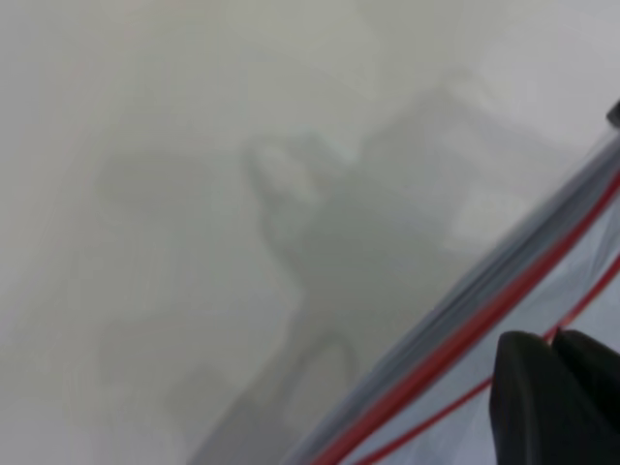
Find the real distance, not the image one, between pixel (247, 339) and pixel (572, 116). Roughly 35.2 cm.
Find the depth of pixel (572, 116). Looks like 49.2 cm.
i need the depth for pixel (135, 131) About 31.8 cm from the camera.
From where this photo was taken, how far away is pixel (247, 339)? 28.8 cm.
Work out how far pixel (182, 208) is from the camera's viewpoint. I'd say 30.8 cm.
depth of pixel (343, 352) That's 30.5 cm.
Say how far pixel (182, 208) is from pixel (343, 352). Close to 11.1 cm.
